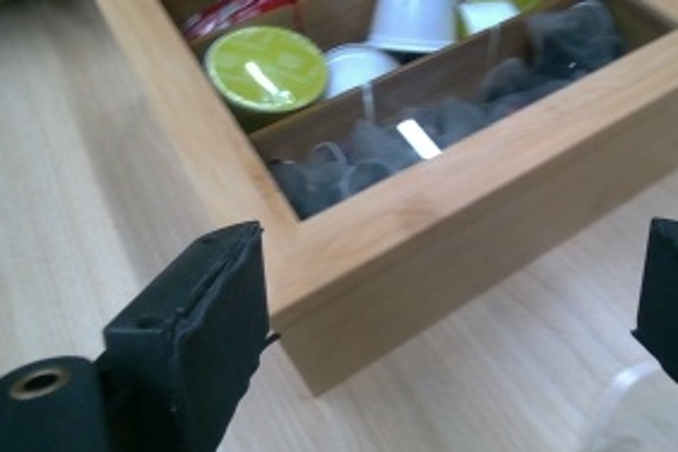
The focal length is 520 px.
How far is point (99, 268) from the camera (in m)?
0.258
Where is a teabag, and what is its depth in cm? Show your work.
Pixel: (573, 34)
Endpoints: (535, 53), (613, 29)
Apparent size = √((613 - 535)² + (53 - 29)²) = 82 px
Actual size ≈ 4.0 cm
Depth = focal length × actual size / apparent size = 520 × 4.0 / 82 = 25.4 cm
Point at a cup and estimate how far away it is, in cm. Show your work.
Pixel: (417, 6)
Endpoints: (373, 14), (455, 14)
Apparent size = 455 - 373 = 82 px
Actual size ≈ 4.1 cm
Depth = focal length × actual size / apparent size = 520 × 4.1 / 82 = 26.0 cm
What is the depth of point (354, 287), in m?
0.169
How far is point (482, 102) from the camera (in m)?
0.262
